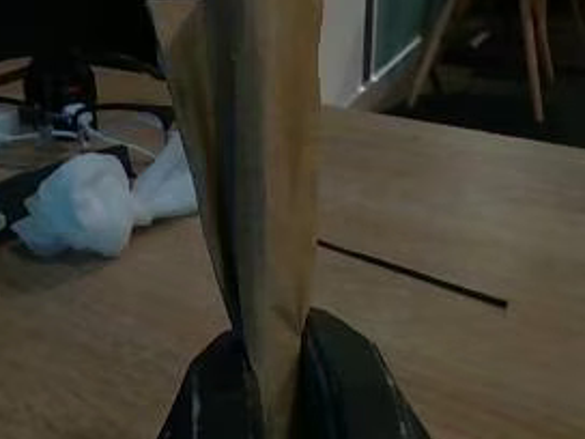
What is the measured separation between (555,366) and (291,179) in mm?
243

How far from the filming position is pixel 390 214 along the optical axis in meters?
0.429

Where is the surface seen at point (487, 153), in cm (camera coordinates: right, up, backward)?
(10.4, 3.6, -49.1)

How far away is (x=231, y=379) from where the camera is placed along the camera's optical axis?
0.291 feet

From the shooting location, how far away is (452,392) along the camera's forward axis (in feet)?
1.015

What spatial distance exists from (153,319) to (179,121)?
0.791 ft

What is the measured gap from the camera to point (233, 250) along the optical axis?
102mm

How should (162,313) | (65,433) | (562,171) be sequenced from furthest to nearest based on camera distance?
(562,171) → (162,313) → (65,433)

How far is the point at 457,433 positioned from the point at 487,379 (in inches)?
1.27

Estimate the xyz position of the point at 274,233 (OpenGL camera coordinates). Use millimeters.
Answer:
(-2, -1, -100)

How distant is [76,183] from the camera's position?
1.237ft

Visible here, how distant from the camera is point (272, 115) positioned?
10.5cm

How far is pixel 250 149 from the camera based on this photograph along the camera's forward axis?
4.11 inches

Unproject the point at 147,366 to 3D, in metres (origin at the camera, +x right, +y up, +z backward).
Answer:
(-0.054, -0.054, -0.320)

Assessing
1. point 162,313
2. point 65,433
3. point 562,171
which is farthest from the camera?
point 562,171

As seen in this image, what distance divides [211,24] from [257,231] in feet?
0.101

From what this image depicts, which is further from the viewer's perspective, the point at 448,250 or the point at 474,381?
the point at 448,250

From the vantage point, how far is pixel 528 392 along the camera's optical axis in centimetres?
31.0

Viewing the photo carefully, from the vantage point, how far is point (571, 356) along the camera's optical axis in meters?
0.328

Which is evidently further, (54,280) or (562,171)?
(562,171)

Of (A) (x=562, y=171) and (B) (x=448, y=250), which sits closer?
(B) (x=448, y=250)

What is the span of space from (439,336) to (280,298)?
0.251 m

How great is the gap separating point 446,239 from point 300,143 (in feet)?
0.997
